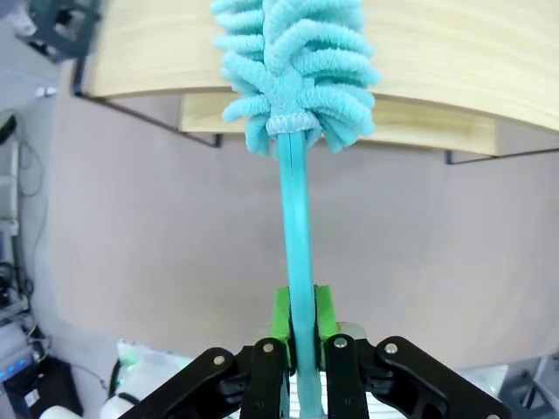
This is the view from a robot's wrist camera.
what's the real distance the point at (x=258, y=367) to the point at (x=144, y=326)
Answer:
Around 57.4 centimetres.
the camera and the point at (x=231, y=44) more than 20 centimetres apart? True or false?
Answer:
false
depth from camera for the point at (x=93, y=390)
Answer:
159.8 centimetres from the camera.
